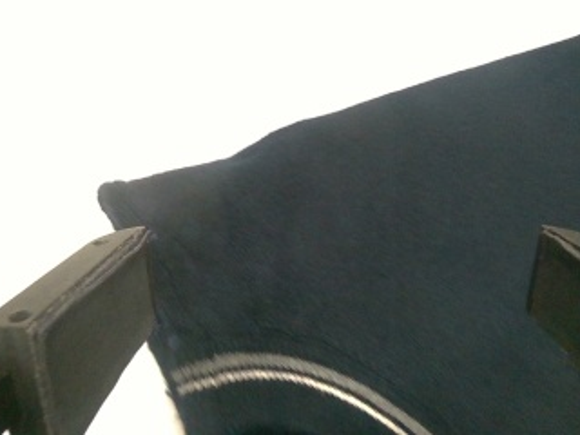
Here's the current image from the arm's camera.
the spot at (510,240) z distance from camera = 189 mm
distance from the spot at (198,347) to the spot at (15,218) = 101 mm
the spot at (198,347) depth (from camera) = 130 mm
